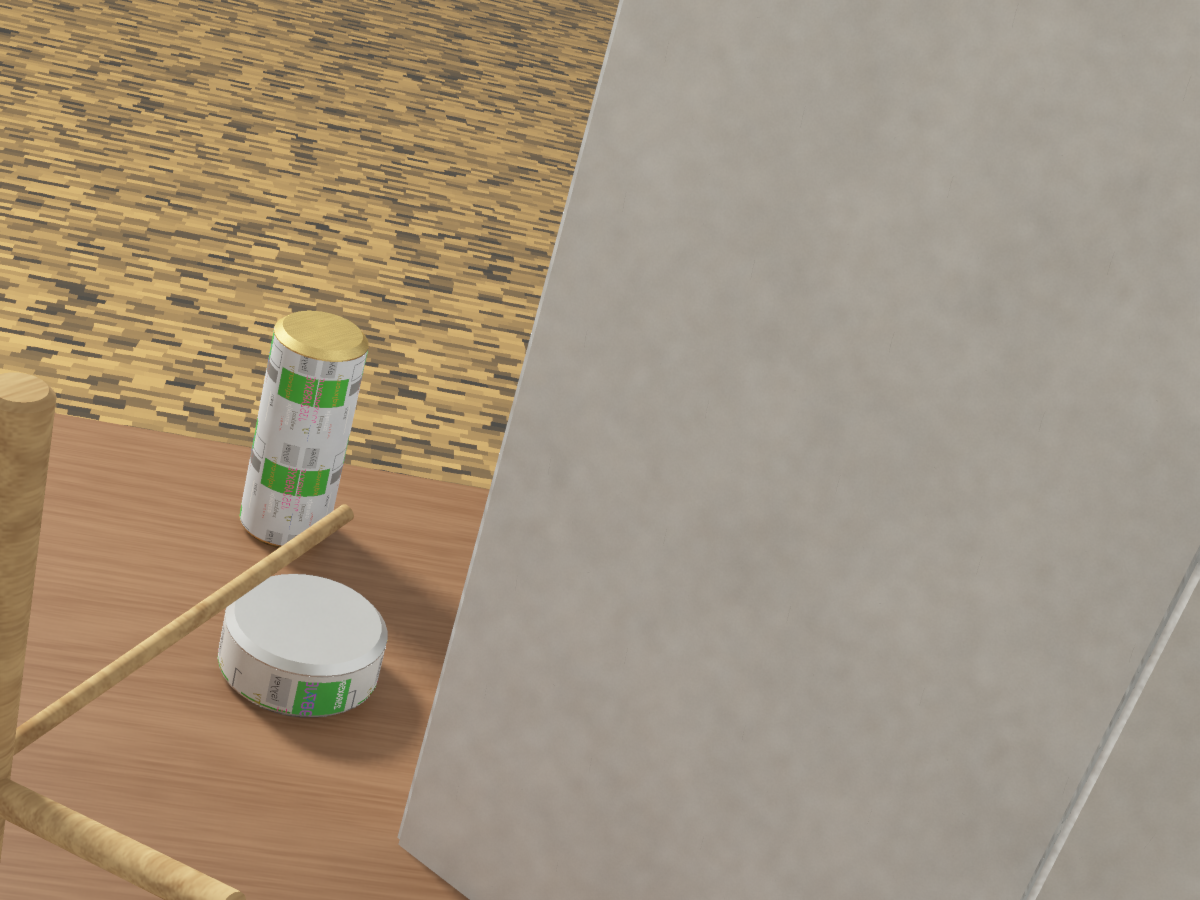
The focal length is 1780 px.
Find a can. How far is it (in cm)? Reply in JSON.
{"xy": [302, 646], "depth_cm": 90.8}
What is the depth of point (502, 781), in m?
0.80
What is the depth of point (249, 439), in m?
2.73
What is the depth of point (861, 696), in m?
0.67
